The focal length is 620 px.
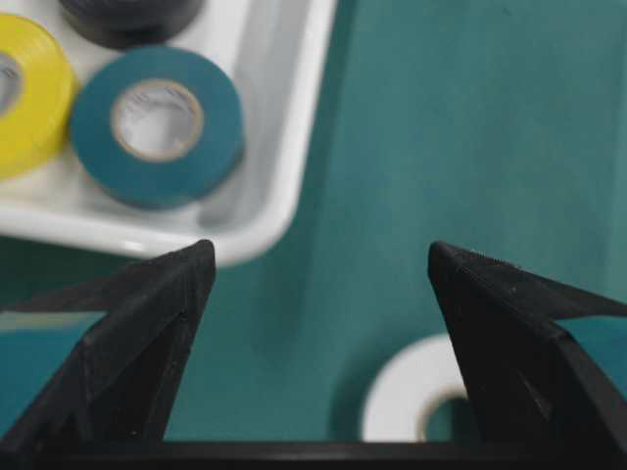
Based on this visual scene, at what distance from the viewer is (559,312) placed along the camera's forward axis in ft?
0.327

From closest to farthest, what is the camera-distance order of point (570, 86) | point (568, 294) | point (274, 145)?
point (568, 294) → point (274, 145) → point (570, 86)

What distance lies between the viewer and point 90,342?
10.1 cm

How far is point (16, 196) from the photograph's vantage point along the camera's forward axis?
27.0cm

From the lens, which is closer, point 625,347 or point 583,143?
point 625,347

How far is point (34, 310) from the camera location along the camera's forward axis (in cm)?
10.8

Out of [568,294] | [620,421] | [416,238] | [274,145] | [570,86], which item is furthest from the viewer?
[570,86]

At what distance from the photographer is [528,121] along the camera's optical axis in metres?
0.297

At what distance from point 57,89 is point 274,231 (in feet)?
0.381

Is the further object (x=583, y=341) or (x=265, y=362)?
(x=265, y=362)

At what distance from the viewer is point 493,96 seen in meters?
0.300

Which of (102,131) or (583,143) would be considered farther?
(583,143)

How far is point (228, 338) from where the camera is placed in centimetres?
26.1

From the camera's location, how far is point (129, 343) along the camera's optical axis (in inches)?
4.53

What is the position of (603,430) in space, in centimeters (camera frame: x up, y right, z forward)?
(-2.5, 3.8, 7.8)

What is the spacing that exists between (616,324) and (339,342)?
0.177 meters

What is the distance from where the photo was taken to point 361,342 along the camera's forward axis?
264 millimetres

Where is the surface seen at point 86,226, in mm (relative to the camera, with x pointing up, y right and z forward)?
(2, -80, 230)

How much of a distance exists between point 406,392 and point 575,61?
0.614ft

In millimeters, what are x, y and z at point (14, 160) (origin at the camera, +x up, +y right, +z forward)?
(30, -120, 259)

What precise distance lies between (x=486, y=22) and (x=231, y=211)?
6.31 inches

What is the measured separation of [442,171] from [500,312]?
0.186 m

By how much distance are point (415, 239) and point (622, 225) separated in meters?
0.097
